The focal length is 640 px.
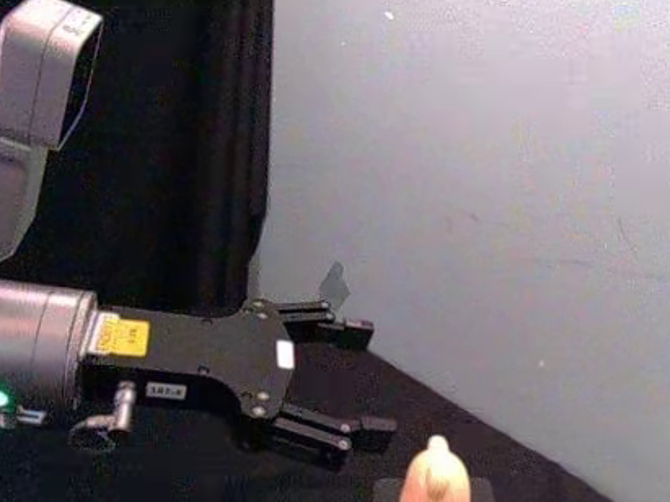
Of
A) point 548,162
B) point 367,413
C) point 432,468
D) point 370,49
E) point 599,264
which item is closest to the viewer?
point 432,468

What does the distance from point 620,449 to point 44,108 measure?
17.36 inches

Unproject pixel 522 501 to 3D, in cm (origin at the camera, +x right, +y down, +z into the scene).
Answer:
(13.7, 18.3, 44.8)

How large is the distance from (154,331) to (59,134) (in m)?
0.119

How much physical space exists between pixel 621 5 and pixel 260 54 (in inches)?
21.78

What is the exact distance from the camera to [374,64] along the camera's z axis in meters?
0.727

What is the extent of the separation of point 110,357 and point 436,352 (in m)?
0.403

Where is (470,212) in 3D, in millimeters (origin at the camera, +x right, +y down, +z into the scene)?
(128, -36, 602)

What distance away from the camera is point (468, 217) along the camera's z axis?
0.604 m

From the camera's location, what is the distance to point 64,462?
456 mm

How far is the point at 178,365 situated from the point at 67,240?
0.628 m

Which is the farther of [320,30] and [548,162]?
[320,30]

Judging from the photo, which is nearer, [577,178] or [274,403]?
[274,403]

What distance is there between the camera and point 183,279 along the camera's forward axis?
3.122 feet

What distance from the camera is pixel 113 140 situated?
2.867ft

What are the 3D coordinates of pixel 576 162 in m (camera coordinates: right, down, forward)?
(0.193, -0.071, 0.501)

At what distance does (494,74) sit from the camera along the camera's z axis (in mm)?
574

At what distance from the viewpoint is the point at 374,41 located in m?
0.726

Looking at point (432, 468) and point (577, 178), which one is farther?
point (577, 178)

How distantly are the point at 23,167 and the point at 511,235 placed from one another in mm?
412

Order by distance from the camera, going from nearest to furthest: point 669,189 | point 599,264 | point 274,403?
point 274,403
point 669,189
point 599,264

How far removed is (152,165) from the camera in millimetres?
903

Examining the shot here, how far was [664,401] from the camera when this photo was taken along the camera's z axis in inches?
17.14
